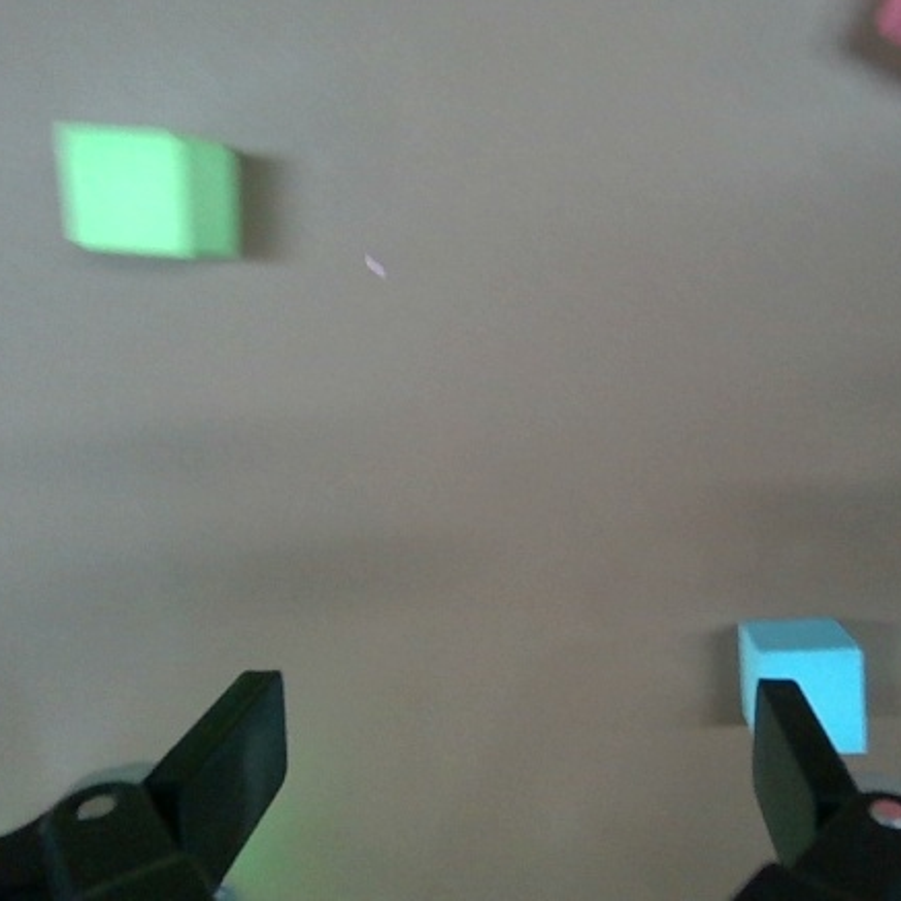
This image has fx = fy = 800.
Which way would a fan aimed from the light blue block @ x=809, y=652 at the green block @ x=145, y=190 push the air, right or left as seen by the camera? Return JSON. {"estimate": "left"}
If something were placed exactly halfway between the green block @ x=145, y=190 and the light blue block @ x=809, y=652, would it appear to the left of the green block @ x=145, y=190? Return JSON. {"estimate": "no"}
